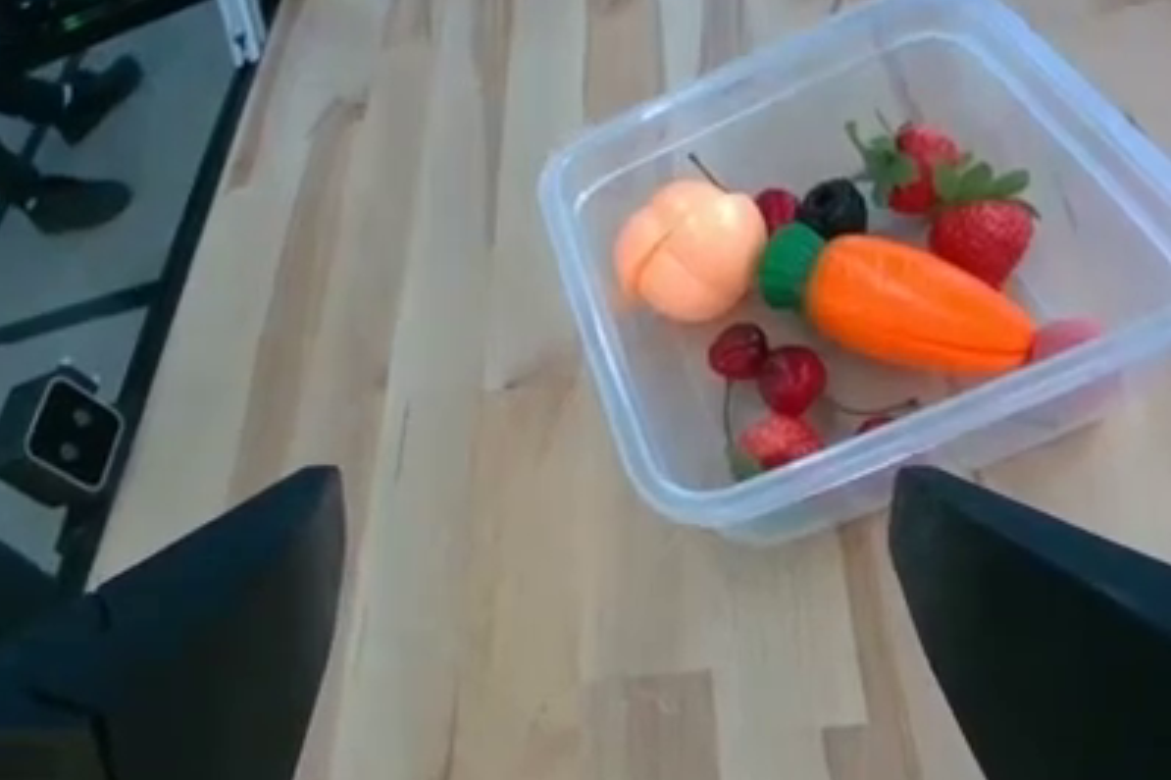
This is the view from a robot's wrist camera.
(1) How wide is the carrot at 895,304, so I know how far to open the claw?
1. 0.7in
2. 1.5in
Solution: 2
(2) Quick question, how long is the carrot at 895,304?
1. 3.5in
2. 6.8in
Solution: 1
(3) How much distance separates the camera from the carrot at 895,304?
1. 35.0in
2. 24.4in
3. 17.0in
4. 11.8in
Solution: 4
